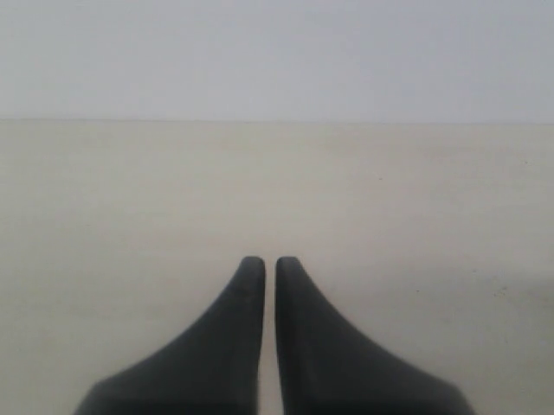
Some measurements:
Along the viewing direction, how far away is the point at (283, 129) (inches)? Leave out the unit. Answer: 26.3
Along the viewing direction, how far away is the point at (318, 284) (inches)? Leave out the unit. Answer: 15.0
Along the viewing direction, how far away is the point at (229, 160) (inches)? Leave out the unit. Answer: 22.8
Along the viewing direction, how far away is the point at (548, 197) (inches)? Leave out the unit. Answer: 19.8
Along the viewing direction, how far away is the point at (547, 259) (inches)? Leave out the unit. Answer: 16.2
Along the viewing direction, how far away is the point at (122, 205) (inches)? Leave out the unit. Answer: 19.1
